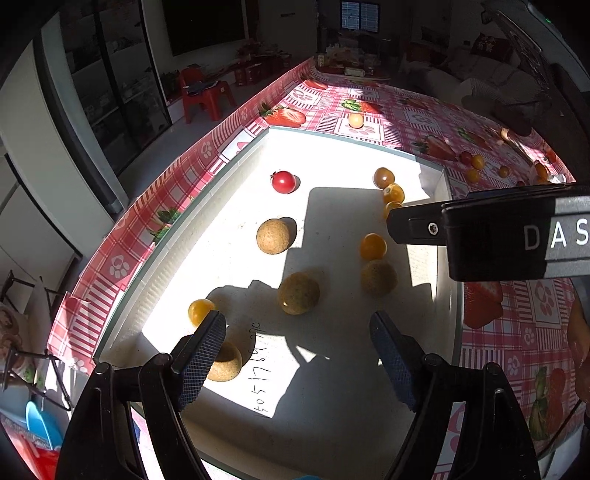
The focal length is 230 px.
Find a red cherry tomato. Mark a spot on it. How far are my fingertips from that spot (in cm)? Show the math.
Where the fingertips would meet: at (296, 311), depth ≈ 13.1 cm
Red cherry tomato: at (283, 180), depth ≈ 20.0 cm
Forward = object depth − fingertip depth = 20.0 − 13.1 = 6.9 cm
Right of the fingertips ≈ -1.2 cm
Down from the fingertips ≈ -10.0 cm
Straight-line distance = √(forward² + right² + down²) = √(6.9² + (-1.2)² + (-10.0)²) = 12.2 cm
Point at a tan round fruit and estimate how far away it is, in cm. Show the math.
Location: (298, 290)
Edges: (280, 305), (316, 281)
Size in the image = √((316 − 280)² + (305 − 281)²) = 43 px
Real size ≈ 2.6 cm
Distance = focal length × real size ÷ size in the image = 230 × 2.6 ÷ 43 = 13.9 cm
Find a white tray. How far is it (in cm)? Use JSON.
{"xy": [335, 419], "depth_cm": 10.7}
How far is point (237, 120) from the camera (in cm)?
25.1
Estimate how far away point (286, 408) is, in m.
0.112
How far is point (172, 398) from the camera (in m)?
0.056
